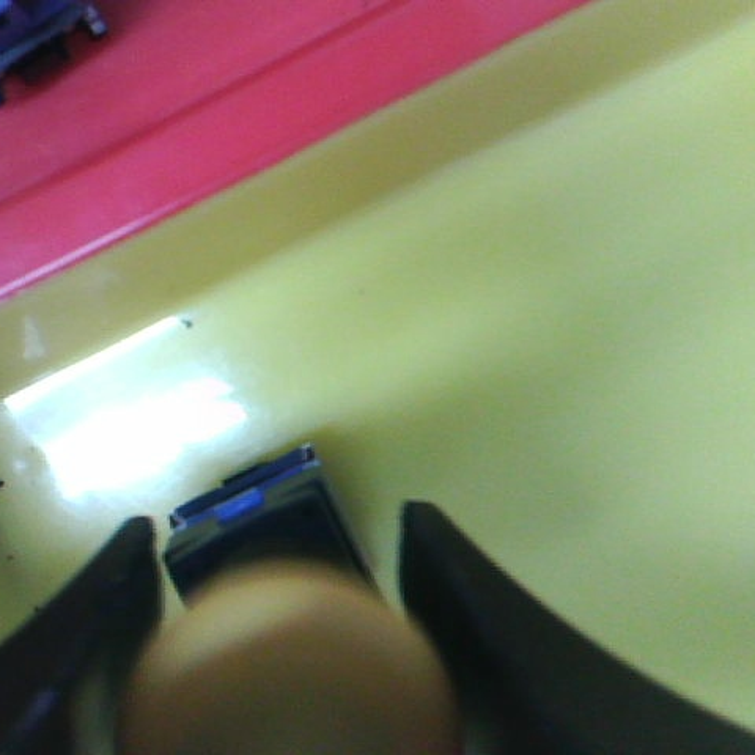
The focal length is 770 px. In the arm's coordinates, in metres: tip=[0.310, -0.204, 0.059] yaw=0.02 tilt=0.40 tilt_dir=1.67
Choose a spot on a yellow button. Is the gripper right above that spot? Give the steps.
Yellow button: at (287, 659)
Spot straight below the gripper: (291, 571)
Offset right in the image ~ 0.000 m
Offset up in the image ~ -0.002 m
Image right, in the arm's axes = (cos(yaw), sin(yaw)) = (cos(0.02), sin(0.02)) = (1.000, 0.020)
Image up, in the arm's axes = (-sin(yaw), cos(yaw)) = (-0.020, 1.000)
Move = offset right * image right + offset up * image up = 0.000 * (1.000, 0.020) + (-0.002) * (-0.020, 1.000) = (0.000, -0.002) m
Target = tip + move = (0.310, -0.204) + (0.000, -0.002) = (0.310, -0.206) m
Length of the move = sqrt(0.000**2 + (-0.002)**2) = 0.002 m
Lined up (within 0.02 m)? 0.002 < 0.02, so yes
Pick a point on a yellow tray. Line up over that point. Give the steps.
Yellow tray: at (527, 316)
Spot straight below the gripper: (291, 571)
Offset right in the image ~ 0.049 m
Offset up in the image ~ 0.041 m
Image right, in the arm's axes = (cos(yaw), sin(yaw)) = (cos(0.02), sin(0.02)) = (1.000, 0.020)
Image up, in the arm's axes = (-sin(yaw), cos(yaw)) = (-0.020, 1.000)
Move = offset right * image right + offset up * image up = 0.049 * (1.000, 0.020) + 0.041 * (-0.020, 1.000) = (0.048, 0.042) m
Target = tip + move = (0.310, -0.204) + (0.048, 0.042) = (0.358, -0.162) m
Length of the move = sqrt(0.048**2 + 0.042**2) = 0.064 m
Lined up before moving (within 0.02 m)? 0.064 >= 0.02, so no
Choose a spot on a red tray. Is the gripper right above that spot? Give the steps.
Red tray: at (90, 175)
Spot straight below the gripper: (291, 571)
Offset right in the image ~ -0.033 m
Offset up in the image ~ 0.065 m
Image right, in the arm's axes = (cos(yaw), sin(yaw)) = (cos(0.02), sin(0.02)) = (1.000, 0.020)
Image up, in the arm's axes = (-sin(yaw), cos(yaw)) = (-0.020, 1.000)
Move = offset right * image right + offset up * image up = -0.033 * (1.000, 0.020) + 0.065 * (-0.020, 1.000) = (-0.034, 0.064) m
Target = tip + move = (0.310, -0.204) + (-0.034, 0.064) = (0.276, -0.140) m
Length of the move = sqrt((-0.034)**2 + 0.064**2) = 0.072 m
Lined up (within 0.02 m)? 0.072 >= 0.02, so no
